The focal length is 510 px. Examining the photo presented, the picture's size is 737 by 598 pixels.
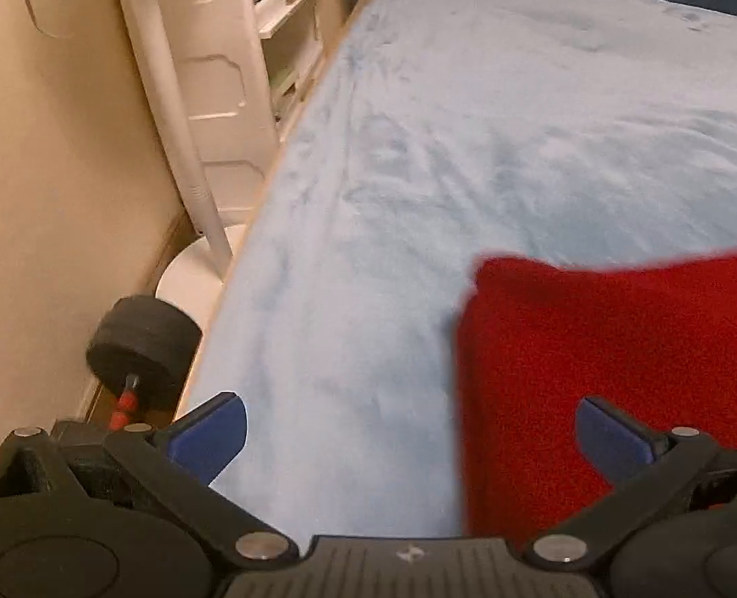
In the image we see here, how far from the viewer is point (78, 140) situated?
69.9cm

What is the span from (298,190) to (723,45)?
3.088 feet

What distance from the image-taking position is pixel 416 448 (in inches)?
11.00

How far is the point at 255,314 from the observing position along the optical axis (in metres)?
0.362

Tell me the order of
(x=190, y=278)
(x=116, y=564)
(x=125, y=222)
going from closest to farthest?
1. (x=116, y=564)
2. (x=125, y=222)
3. (x=190, y=278)

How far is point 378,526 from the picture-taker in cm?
25.0

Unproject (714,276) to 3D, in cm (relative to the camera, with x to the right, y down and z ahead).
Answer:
(23.4, -1.3, 28.6)

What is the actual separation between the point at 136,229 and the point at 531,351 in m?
0.860

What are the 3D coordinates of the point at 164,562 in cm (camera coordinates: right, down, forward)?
(-2.7, 3.5, 5.6)

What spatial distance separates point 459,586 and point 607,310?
0.746ft

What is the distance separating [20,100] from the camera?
0.548 m

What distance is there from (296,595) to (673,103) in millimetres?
731

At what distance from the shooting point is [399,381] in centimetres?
31.2

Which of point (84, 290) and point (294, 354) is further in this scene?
point (84, 290)

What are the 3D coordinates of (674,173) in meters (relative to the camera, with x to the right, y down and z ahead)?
(0.321, -0.131, 0.450)

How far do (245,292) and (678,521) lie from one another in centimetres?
34.9

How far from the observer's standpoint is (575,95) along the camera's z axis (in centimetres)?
57.5

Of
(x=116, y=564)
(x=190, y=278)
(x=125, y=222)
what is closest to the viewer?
(x=116, y=564)

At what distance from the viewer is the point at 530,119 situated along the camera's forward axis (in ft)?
1.732

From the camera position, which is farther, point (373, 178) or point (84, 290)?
point (84, 290)

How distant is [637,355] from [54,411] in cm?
78.1

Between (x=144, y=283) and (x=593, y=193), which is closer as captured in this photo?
(x=593, y=193)

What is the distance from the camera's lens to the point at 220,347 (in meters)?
0.345
